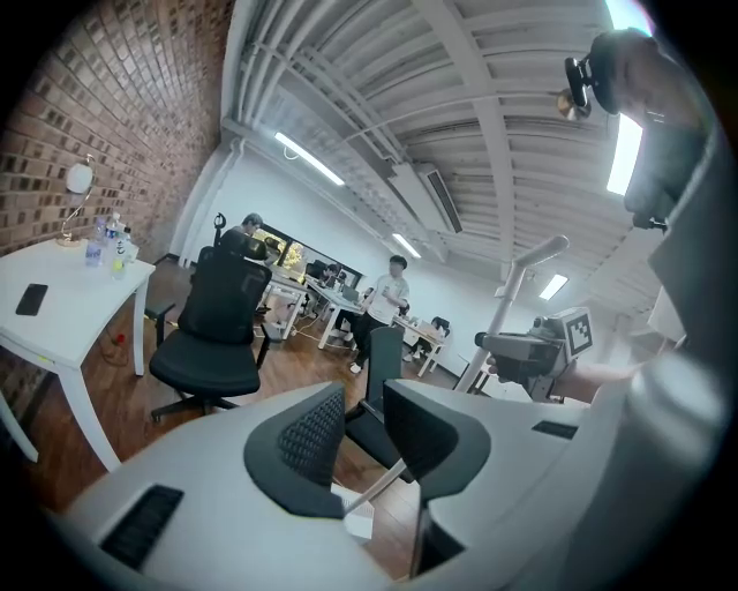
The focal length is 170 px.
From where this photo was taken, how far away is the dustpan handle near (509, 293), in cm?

23.9 cm

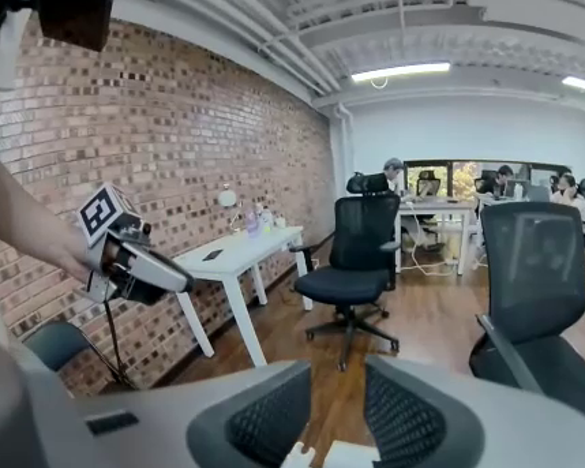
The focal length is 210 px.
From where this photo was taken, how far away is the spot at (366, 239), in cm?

136.9 cm

